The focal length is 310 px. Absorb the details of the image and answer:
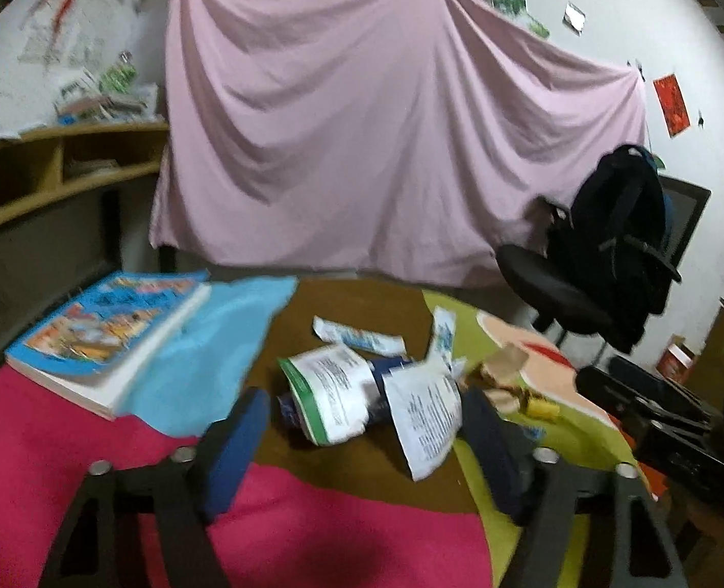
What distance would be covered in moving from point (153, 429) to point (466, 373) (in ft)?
0.740

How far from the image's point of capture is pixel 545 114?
2.752 feet

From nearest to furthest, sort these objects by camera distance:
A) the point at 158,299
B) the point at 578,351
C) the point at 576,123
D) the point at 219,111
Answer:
1. the point at 158,299
2. the point at 219,111
3. the point at 576,123
4. the point at 578,351

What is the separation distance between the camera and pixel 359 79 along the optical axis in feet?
2.646

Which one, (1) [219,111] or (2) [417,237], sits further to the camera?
(2) [417,237]

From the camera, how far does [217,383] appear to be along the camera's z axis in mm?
185

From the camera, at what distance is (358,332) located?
27.6cm

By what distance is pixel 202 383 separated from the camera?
0.185m

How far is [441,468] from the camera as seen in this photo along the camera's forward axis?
15.9 centimetres

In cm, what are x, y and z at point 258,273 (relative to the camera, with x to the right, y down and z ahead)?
(-37.1, -7.7, 108.3)

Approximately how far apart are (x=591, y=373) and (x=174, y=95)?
1.114 m

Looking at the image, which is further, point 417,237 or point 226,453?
point 417,237

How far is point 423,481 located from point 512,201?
1066 mm

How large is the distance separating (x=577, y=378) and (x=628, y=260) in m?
0.667

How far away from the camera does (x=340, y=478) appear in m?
0.146

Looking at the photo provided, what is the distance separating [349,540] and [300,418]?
0.071 meters

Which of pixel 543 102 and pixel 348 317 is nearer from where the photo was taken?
pixel 348 317

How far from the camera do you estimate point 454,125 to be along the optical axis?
0.889 metres

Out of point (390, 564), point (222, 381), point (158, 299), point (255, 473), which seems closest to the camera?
point (390, 564)

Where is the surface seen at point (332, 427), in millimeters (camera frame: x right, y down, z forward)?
(-16, 72, 157)

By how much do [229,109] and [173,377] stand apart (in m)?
0.888

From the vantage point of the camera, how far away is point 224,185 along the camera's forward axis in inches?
34.85

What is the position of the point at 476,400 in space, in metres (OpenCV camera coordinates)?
(0.038, 0.035, 0.095)
